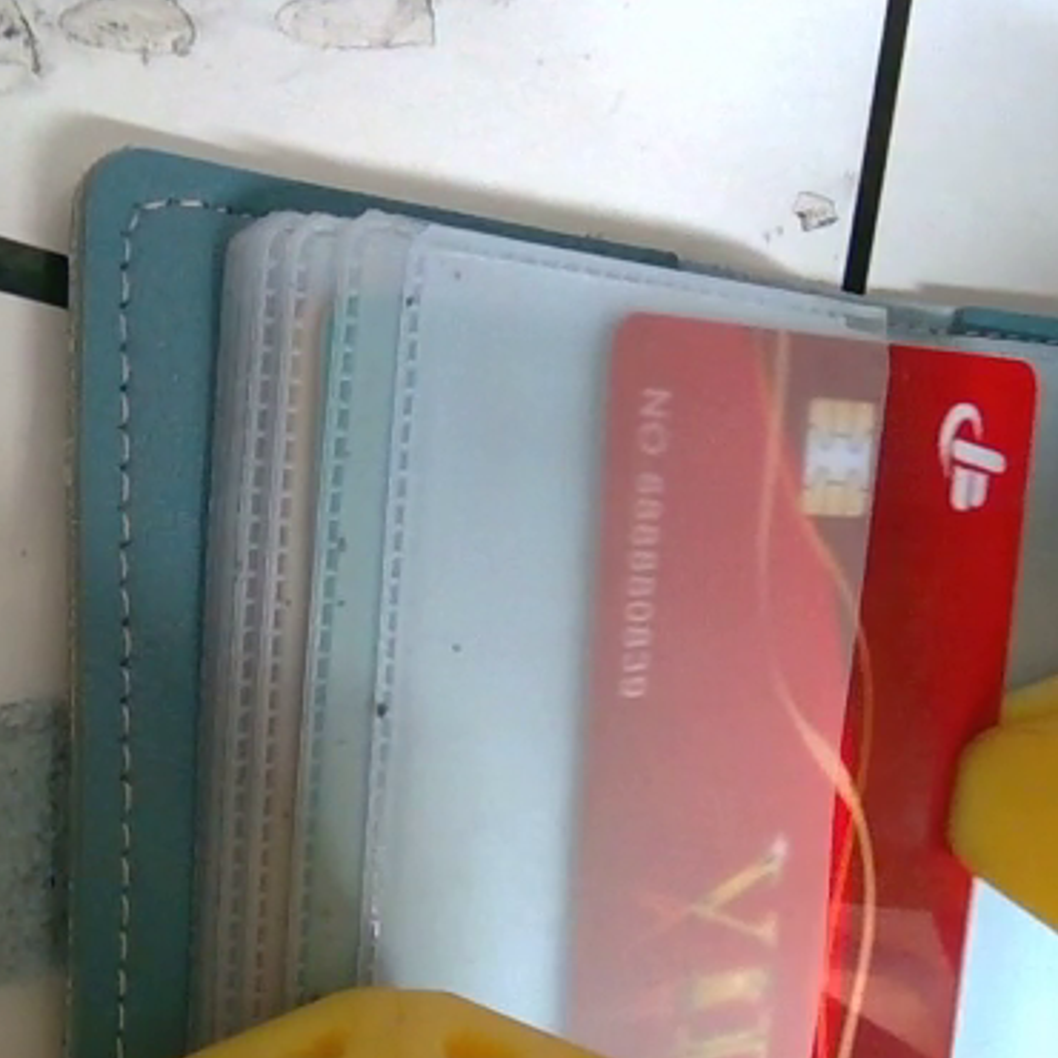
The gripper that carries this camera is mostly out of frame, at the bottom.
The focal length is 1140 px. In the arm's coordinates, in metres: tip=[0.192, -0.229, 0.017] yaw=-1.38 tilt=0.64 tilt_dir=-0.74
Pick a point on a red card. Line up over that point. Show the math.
Red card: at (799, 770)
Going straight down, the gripper lands at: (334, 998)
Offset right in the picture ≈ 0.043 m
Offset up in the picture ≈ 0.019 m
Picture right, in the arm's axes = (cos(yaw), sin(yaw)) = (cos(-1.38), sin(-1.38)) = (0.190, -0.982)
Picture up, in the arm's axes = (-sin(yaw), cos(yaw)) = (0.982, 0.190)
Move = offset right * picture right + offset up * picture up = 0.043 * (0.190, -0.982) + 0.019 * (0.982, 0.190) = (0.027, -0.039) m
New position = tip + move = (0.192, -0.229) + (0.027, -0.039) = (0.219, -0.268) m
Length of the move = sqrt(0.027^2 + (-0.039)^2) = 0.047 m
Lined up before moving (within 0.02 m)? 0.047 >= 0.02, so no
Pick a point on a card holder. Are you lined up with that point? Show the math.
Card holder: at (150, 599)
Going straight down, the gripper lands at: (334, 998)
Offset right in the picture ≈ -0.019 m
Offset up in the picture ≈ 0.037 m
Picture right, in the arm's axes = (cos(yaw), sin(yaw)) = (cos(-1.38), sin(-1.38)) = (0.190, -0.982)
Picture up, in the arm's axes = (-sin(yaw), cos(yaw)) = (0.982, 0.190)
Move = offset right * picture right + offset up * picture up = -0.019 * (0.190, -0.982) + 0.037 * (0.982, 0.190) = (0.033, 0.026) m
New position = tip + move = (0.192, -0.229) + (0.033, 0.026) = (0.225, -0.203) m
Length of the move = sqrt(0.033^2 + 0.026^2) = 0.042 m
Lined up (within 0.02 m)? 0.042 >= 0.02, so no
